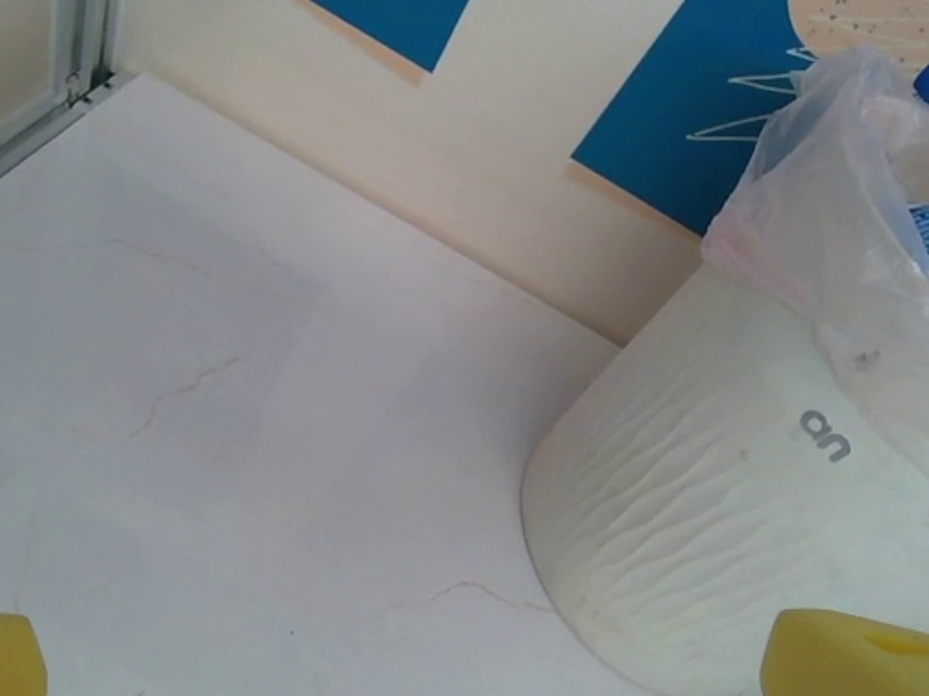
approach-axis distance from fingertips to the bin located at 760,492: 20.7cm.
required lateral move for the bin located at 760,492: Right.
